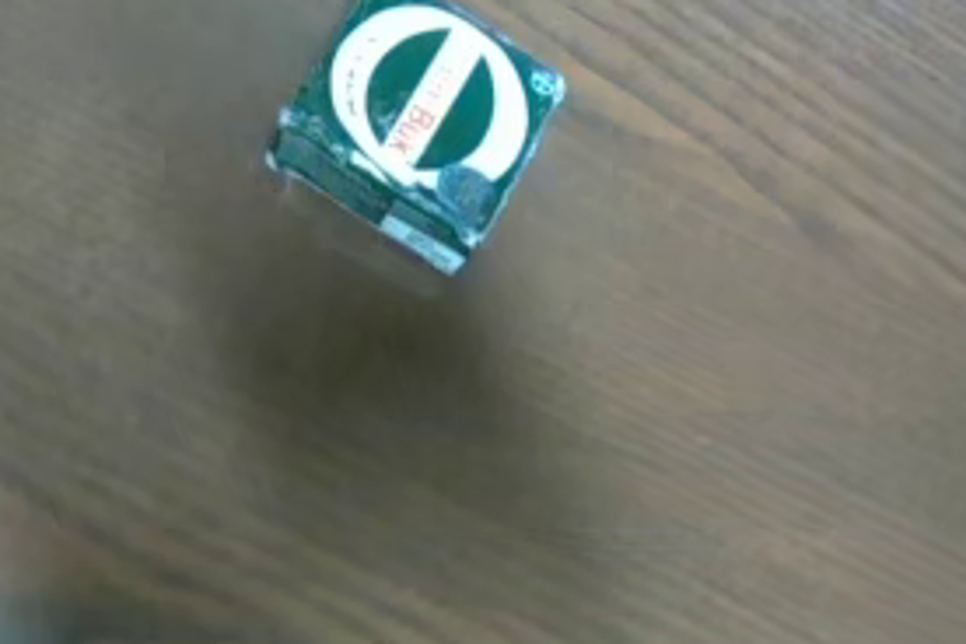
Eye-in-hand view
Does the green packet fit in 3cm of space side to side?
a. Yes
b. No
Answer: b
